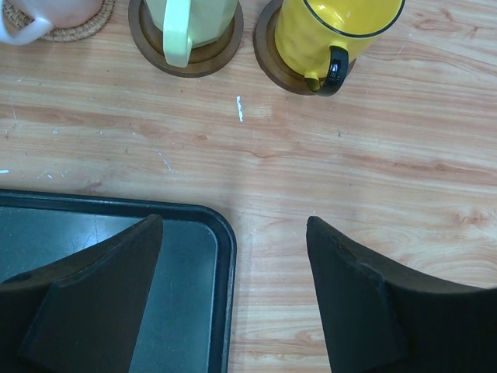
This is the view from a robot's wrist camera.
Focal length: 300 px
distance left right from fingers to the black rectangular tray at pixel (x=194, y=256), in cm? Reply in plain English. Laterally, the black rectangular tray at pixel (x=194, y=256) lies away from the gripper tips by 4.2 cm to the left.
tcp to the black rectangular tray at pixel (x=194, y=256) along the approach axis, how far
Answer in cm. Reply in plain English. To be level with the black rectangular tray at pixel (x=194, y=256), the gripper must still advance 4.9 cm.
